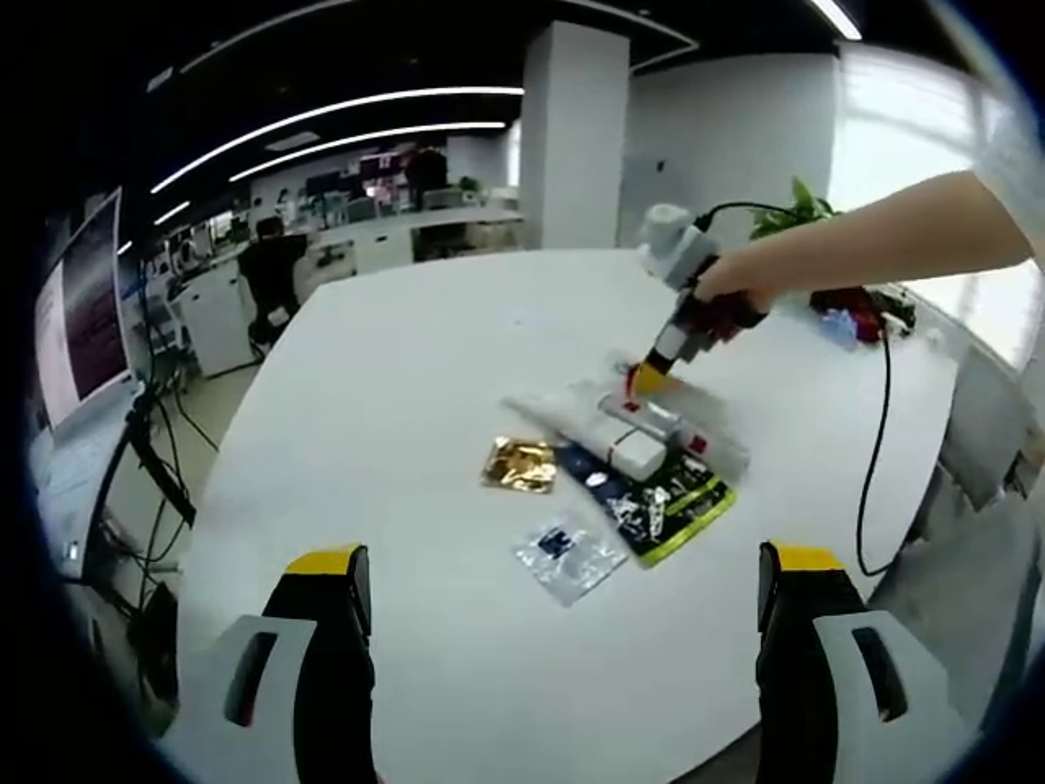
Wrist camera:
1. What's the distance from my viewpoint to the green plant seen at <807, 211>, in cm? Answer in a sentence.
The depth is 69.2 centimeters.
2. Find the distance between the gold foil packet and the camera. I need it in cm. Tell me briefly.
31.3 centimeters from the camera.
3. How wide is the gold foil packet, so I know how far to open the claw, in cm? Tell me briefly.
Best guess: 6.2 centimeters.
